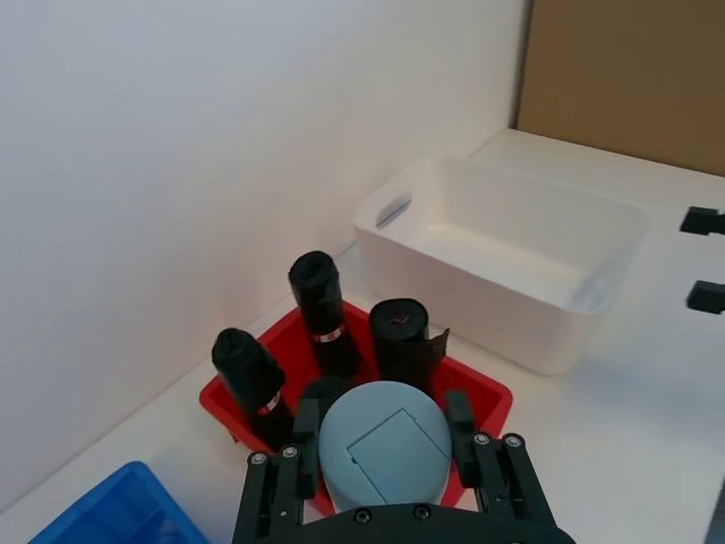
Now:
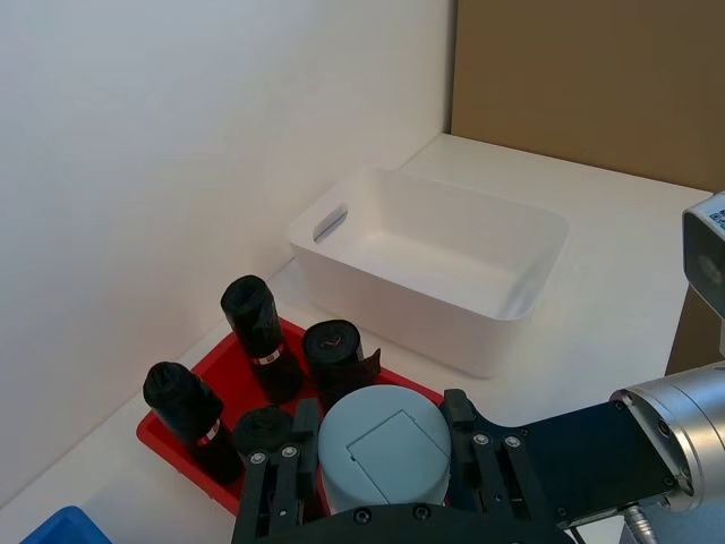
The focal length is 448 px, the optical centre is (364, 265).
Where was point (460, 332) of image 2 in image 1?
[525, 324]
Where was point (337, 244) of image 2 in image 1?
[398, 231]
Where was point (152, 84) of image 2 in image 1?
[233, 62]
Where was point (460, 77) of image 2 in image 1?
[531, 69]
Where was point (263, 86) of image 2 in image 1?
[336, 70]
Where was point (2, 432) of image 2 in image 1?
[83, 385]
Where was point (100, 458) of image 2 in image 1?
[164, 420]
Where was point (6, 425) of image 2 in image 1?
[86, 379]
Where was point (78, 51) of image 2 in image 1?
[170, 28]
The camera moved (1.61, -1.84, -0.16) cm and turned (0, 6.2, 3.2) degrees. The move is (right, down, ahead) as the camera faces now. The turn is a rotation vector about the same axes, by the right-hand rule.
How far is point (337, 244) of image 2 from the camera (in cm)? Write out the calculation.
In image 1: (398, 231)
Lens distortion: small
Without the rotation = (398, 231) rotated by (0, -6.2, -3.2) degrees = (348, 231)
Shift in y = 231 - 244 = -13 px
Pixels from centre = 231 - 265 = -34 px
Depth = (focal length * move down - pixels from centre * move ahead) / shift = (448 * (-1.84) - (-34) * (-0.16)) / (-13) = (-824.32 - 5.44) / (-13) = -829.76 / (-13) = 63.8 cm
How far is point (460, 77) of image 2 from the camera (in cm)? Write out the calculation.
In image 1: (531, 69)
Lens distortion: small
Without the rotation = (531, 69) rotated by (0, -6.2, -3.2) degrees = (467, 68)
Shift in y = 68 - 77 = -9 px, too small to triangulate
Estimated depth ≈ 87.7 cm
